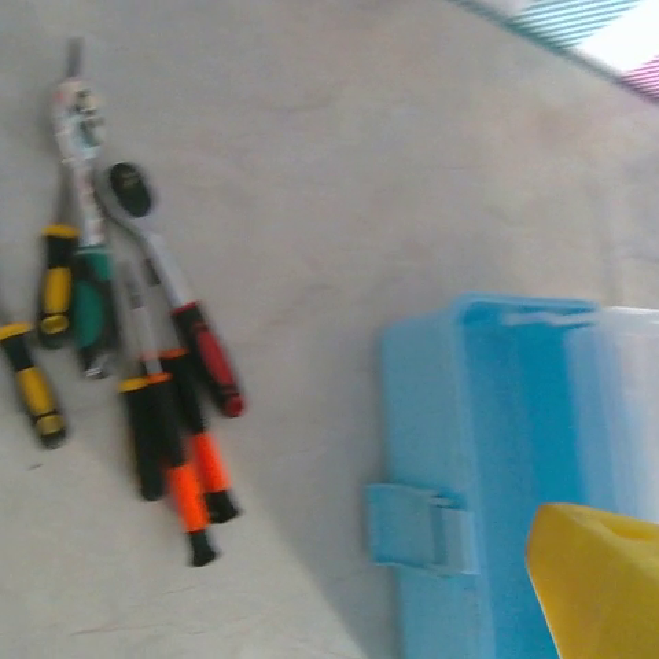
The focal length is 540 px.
Suppose two grippers wait at opposite side edges of the image. Which one, right or left, has the shorter reach to the yellow-and-black screwdriver located at (x=29, y=391)?
a) right
b) left
=> b)
If a loop walks image rows from top to bottom, which of the ratchet located at (x=166, y=275) or the yellow-and-black screwdriver located at (x=29, y=391) does it hit last?
a) the yellow-and-black screwdriver
b) the ratchet
=> a)
To bring the yellow-and-black screwdriver located at (x=29, y=391) into the middle of the view after focusing on the ratchet located at (x=166, y=275), should I tell the operator to pan left or right?
a) right
b) left
=> b)
On which side of the ratchet located at (x=166, y=275), left or right as the camera sees it, should a brace go so it doesn't tip when the gripper pulls it sideways?
a) left
b) right
=> b)
